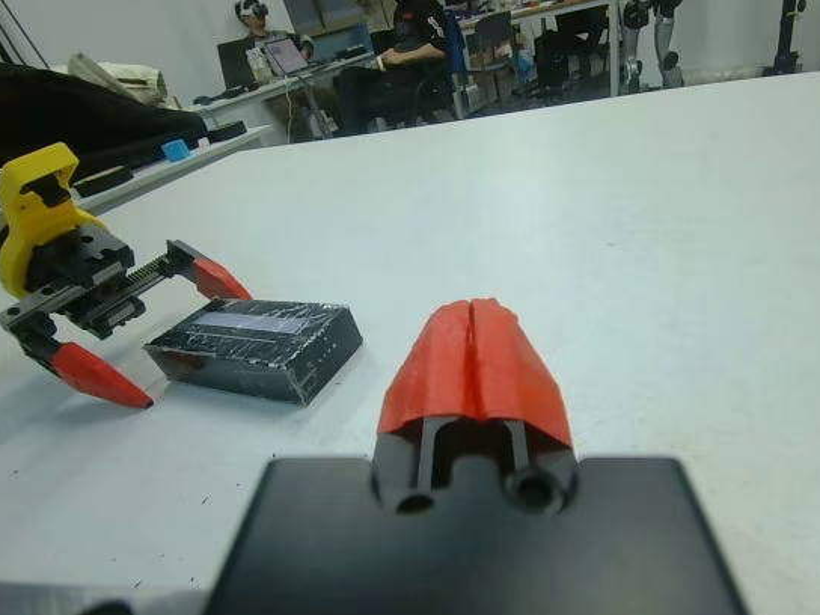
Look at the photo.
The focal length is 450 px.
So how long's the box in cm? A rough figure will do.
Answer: The span of the box along its longest direction is 12 cm.
